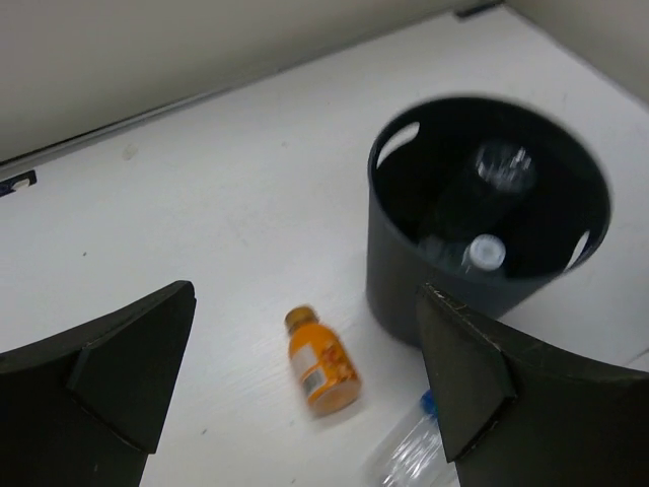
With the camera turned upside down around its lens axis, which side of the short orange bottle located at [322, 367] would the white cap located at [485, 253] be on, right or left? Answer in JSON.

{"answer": "left"}

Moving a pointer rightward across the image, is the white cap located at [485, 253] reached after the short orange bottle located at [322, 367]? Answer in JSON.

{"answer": "yes"}

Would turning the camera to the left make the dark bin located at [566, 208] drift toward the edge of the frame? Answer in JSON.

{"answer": "yes"}

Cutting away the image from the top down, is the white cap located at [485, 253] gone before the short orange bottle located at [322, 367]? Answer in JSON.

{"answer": "yes"}

